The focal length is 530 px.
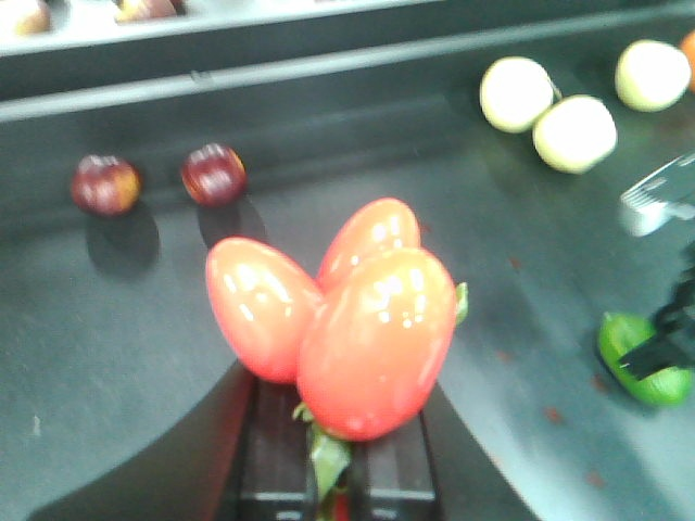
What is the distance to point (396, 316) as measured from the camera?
0.086 m

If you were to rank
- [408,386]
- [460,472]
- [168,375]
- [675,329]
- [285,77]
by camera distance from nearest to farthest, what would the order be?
[460,472], [408,386], [675,329], [168,375], [285,77]

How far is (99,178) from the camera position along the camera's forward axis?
0.523 meters

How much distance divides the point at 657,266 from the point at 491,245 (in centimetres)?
16.8

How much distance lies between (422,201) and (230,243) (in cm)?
49.8

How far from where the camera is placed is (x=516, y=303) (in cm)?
51.5

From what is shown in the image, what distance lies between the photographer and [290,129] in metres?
0.663

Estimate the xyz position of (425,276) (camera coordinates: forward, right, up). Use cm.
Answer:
(8.7, 1.5, -0.6)

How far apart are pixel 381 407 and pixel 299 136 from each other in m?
0.578

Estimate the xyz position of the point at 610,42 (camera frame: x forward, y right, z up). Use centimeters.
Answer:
(74.8, 38.7, 27.1)

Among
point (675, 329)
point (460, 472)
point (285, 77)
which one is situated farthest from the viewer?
point (285, 77)

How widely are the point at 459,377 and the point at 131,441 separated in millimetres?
272

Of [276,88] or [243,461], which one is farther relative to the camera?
[276,88]

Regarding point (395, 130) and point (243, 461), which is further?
point (395, 130)

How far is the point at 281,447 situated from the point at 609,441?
438 millimetres

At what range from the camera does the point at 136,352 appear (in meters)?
0.467

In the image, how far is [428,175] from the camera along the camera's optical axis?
62.3cm

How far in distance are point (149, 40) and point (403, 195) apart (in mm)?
361

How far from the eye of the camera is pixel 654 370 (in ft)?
1.359

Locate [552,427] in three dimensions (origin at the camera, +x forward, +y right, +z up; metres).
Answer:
(0.439, 0.179, -0.155)

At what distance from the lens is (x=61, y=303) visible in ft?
1.625

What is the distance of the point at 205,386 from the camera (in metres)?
0.451
